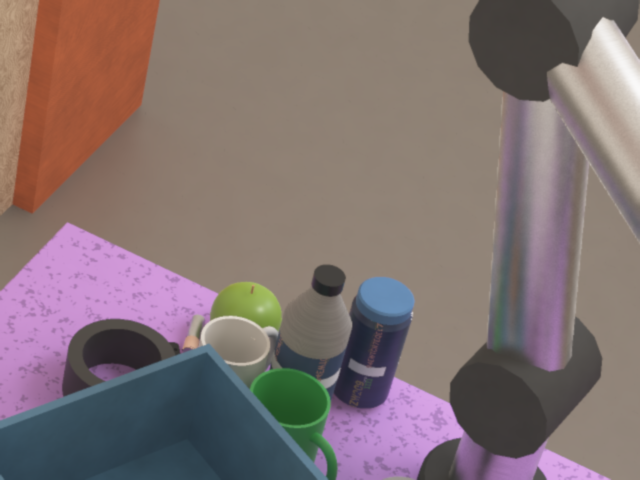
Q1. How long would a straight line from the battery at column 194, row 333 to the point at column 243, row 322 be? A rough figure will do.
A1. About 11 centimetres.

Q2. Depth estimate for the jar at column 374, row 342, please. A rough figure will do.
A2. About 197 centimetres.

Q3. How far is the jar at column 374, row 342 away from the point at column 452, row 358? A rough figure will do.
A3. About 122 centimetres.

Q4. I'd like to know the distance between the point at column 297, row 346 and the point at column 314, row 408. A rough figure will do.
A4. About 7 centimetres.

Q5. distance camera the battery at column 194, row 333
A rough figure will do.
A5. About 205 centimetres.

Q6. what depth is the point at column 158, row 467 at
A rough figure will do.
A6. About 192 centimetres.

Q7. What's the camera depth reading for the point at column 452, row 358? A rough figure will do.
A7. About 317 centimetres.

